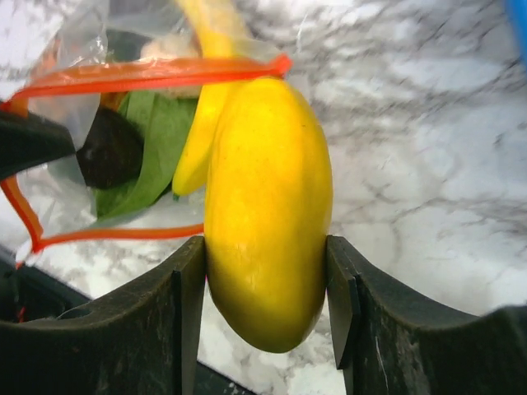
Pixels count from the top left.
Q: Jaw opening for the rounder yellow fruit near (268, 197) in inches? Leave out the unit.
A: 1.9
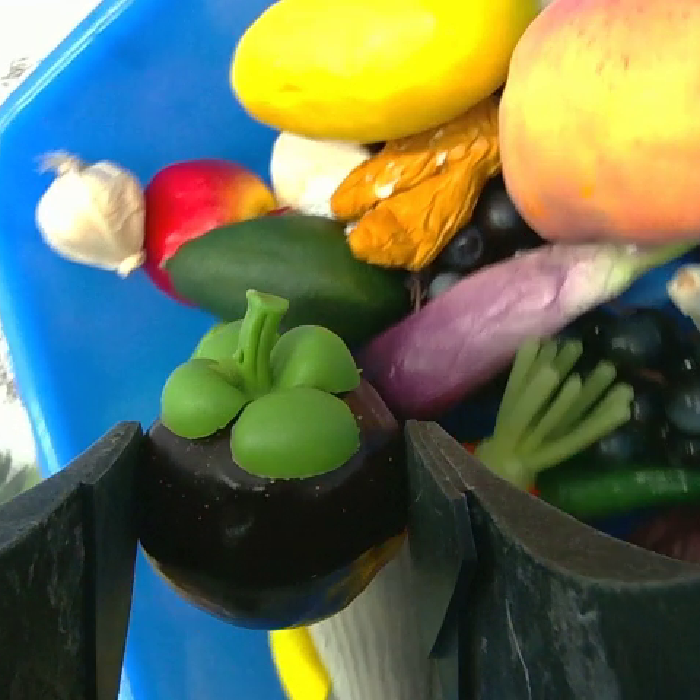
Q: Jaw opening for the green leaf near (293, 430) in inches? Leave out the unit.
A: 0.7
